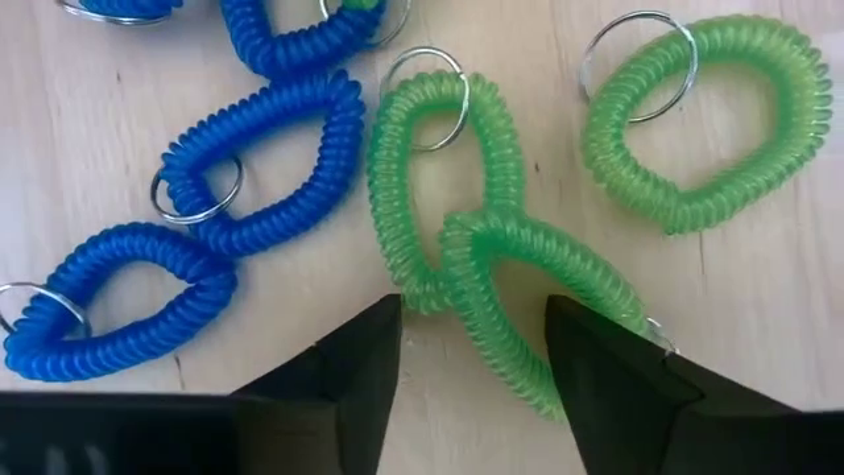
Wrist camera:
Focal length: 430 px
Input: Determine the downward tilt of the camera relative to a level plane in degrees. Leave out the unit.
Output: 85
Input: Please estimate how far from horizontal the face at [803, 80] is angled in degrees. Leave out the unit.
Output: 3
